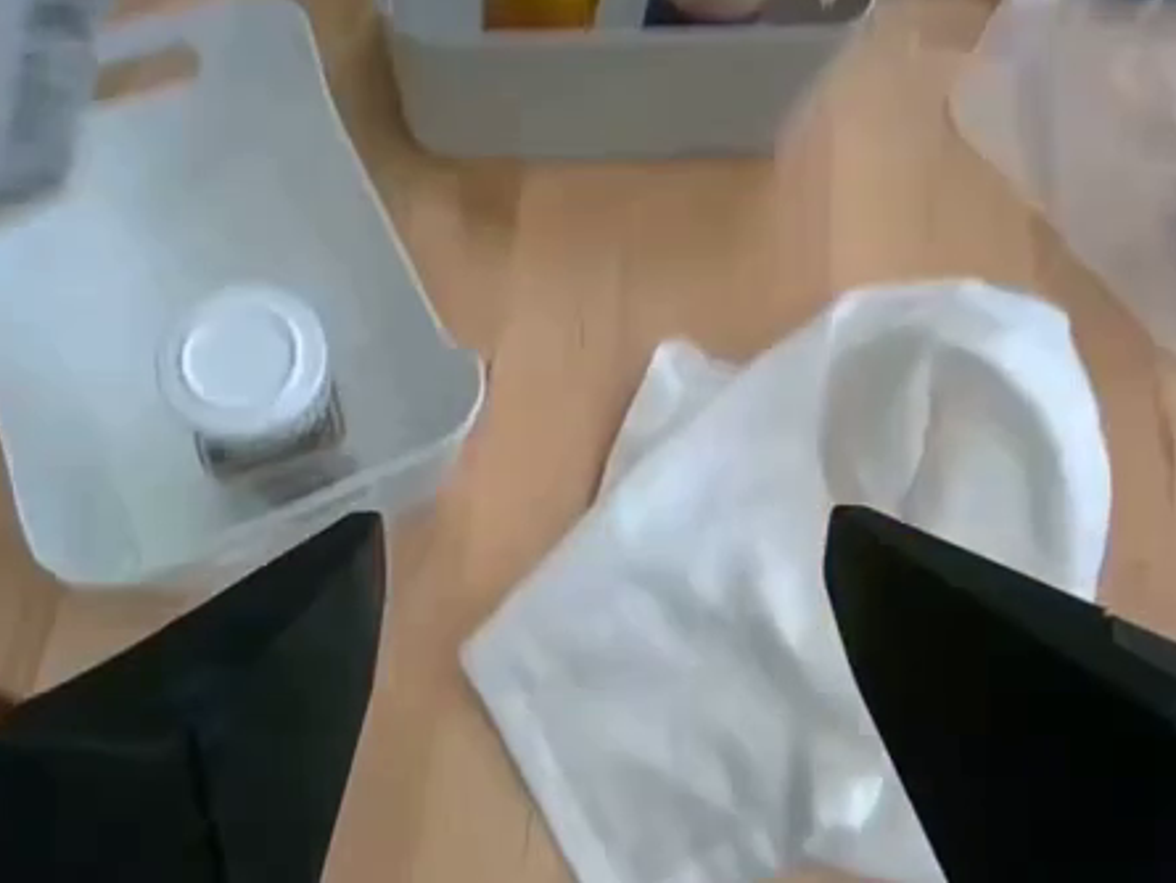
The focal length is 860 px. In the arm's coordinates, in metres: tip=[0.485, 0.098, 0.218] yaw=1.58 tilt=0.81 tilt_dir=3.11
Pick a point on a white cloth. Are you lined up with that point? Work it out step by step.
White cloth: at (839, 463)
Where the gripper would land if lowered vertically: (521, 722)
Offset right in the image ≈ 0.117 m
Offset up in the image ≈ 0.089 m
Image right, in the arm's axes = (cos(yaw), sin(yaw)) = (cos(1.58), sin(1.58)) = (-0.009, 1.000)
Image up, in the arm's axes = (-sin(yaw), cos(yaw)) = (-1.000, -0.009)
Move = offset right × image right + offset up × image up = 0.117 × (-0.009, 1.000) + 0.089 × (-1.000, -0.009) = (-0.090, 0.116) m
New position = tip + move = (0.485, 0.098) + (-0.090, 0.116) = (0.395, 0.214) m
Length of the move = √((-0.090)² + 0.116²) = 0.147 m
Lined up (within 0.02 m)? 0.147 ≥ 0.02, so no
